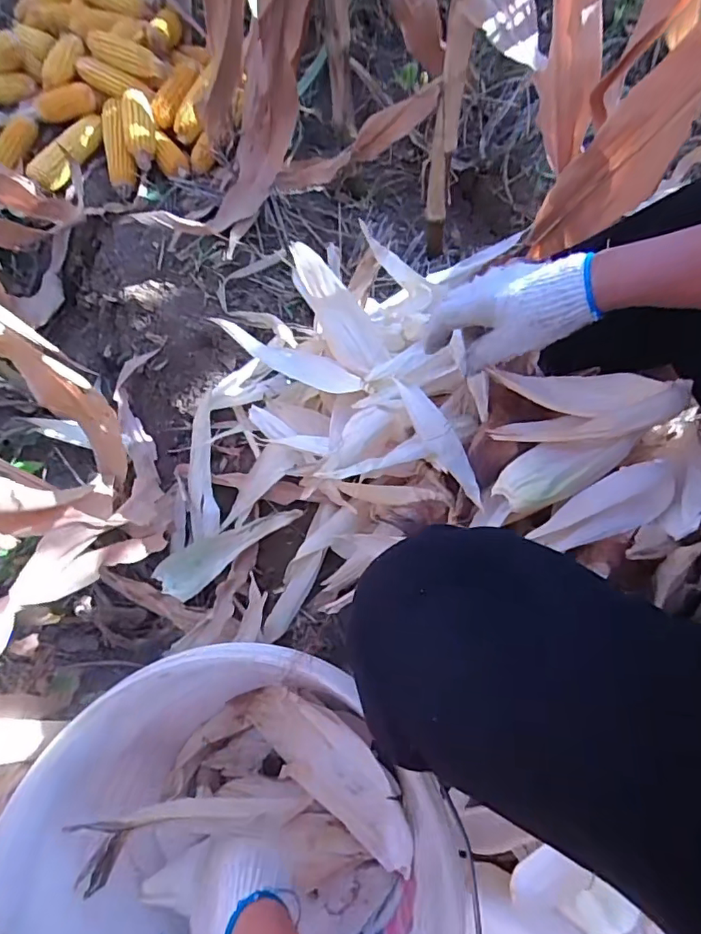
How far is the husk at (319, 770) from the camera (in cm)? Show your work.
Opposite edges: (252, 695), (412, 849)
True size: about 23.4 cm
Size in the image = sqrt((412 - 252)^2 + (849 - 695)^2) = 222 px
Focal length: about 520 px
Distance from the camera = focal length * true size / size in the image = 520 * 23.4 / 222 = 54.8 cm
